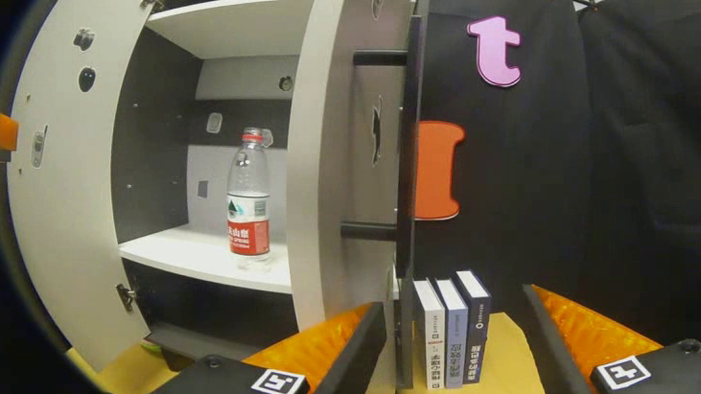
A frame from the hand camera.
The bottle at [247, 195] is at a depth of 43 centimetres.
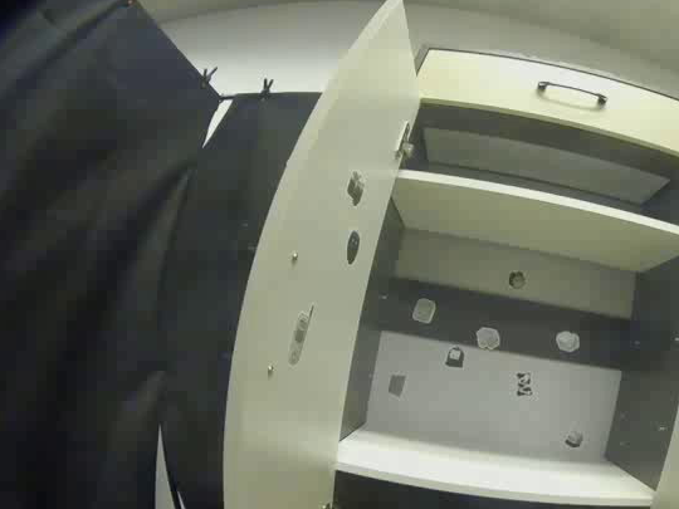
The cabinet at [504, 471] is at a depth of 47 centimetres.
